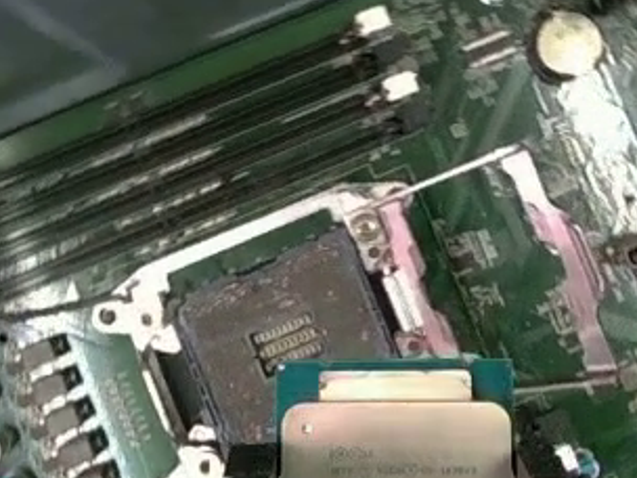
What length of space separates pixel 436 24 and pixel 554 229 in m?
0.073

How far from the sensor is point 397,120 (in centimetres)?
24.0

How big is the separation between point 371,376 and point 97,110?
0.139 m

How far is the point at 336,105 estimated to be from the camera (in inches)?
9.81

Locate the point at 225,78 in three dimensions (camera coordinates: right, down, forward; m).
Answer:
(-0.028, -0.049, 0.251)

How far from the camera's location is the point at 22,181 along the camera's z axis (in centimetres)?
25.4

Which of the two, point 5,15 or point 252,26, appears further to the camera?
point 252,26

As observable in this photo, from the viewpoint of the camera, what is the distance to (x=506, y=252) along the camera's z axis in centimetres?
25.3

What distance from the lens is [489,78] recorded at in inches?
9.89

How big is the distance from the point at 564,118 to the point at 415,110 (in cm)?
5.1

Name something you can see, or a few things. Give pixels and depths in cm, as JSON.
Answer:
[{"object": "silvery cpu cover", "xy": [552, 248], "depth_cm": 25.3}, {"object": "green motherboard", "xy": [606, 395], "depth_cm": 25.4}]

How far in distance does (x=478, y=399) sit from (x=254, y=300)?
0.104 metres

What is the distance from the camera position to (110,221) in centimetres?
25.5

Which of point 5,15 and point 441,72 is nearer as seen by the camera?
point 5,15

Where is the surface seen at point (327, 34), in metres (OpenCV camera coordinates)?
(0.003, -0.063, 0.250)

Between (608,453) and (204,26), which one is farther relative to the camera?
(608,453)

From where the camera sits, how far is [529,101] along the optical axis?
251mm

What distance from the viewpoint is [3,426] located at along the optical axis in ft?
0.846
